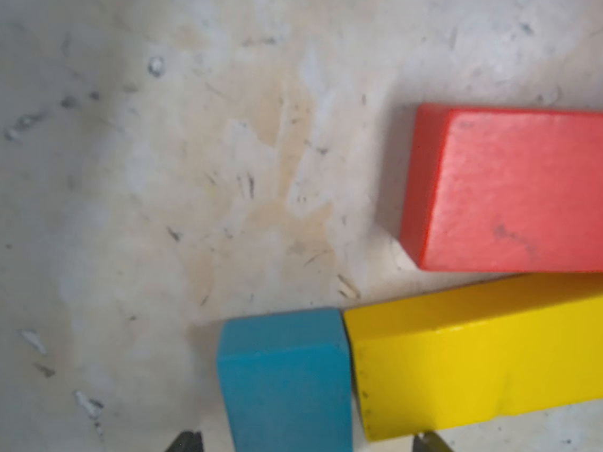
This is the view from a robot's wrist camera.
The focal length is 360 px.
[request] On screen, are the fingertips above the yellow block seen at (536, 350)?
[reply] no
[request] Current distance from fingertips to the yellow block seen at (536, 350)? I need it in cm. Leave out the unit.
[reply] 6.2
